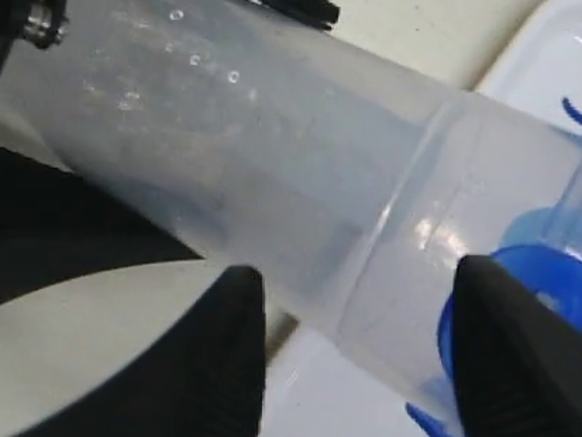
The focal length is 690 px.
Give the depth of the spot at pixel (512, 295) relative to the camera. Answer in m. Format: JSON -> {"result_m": 0.099}
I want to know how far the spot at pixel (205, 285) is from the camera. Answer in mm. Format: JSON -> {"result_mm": 267}
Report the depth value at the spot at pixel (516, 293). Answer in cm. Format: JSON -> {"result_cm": 10.0}
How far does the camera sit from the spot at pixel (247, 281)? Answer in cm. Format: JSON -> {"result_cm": 10.8}
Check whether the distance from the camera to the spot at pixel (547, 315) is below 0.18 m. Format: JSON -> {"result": true}
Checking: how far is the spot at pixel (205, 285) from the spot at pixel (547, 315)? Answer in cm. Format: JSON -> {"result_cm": 18.6}
